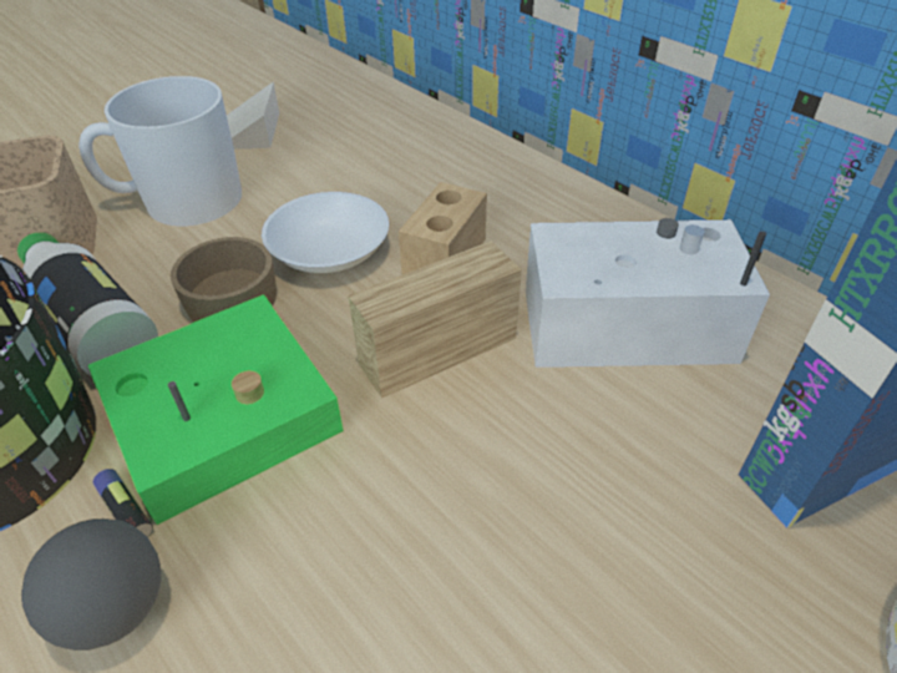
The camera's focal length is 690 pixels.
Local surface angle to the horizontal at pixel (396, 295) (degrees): 0°
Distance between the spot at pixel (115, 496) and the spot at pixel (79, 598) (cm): 9.1 cm
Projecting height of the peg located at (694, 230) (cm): 1.6 cm
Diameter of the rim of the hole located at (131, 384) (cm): 2.0 cm
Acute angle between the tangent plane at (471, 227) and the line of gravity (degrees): 1°
